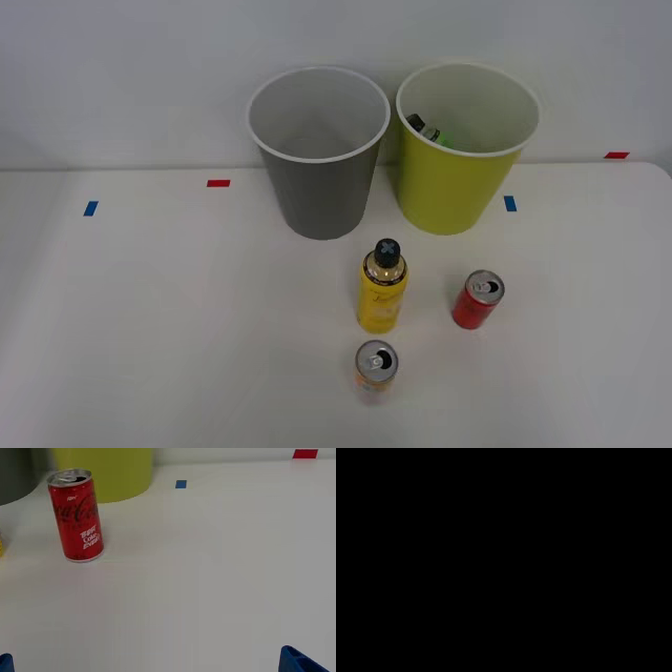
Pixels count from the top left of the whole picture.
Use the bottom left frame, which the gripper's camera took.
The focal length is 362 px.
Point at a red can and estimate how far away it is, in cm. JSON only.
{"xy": [76, 516], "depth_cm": 41.4}
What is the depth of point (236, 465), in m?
0.685
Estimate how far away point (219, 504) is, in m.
0.553
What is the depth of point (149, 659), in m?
0.314
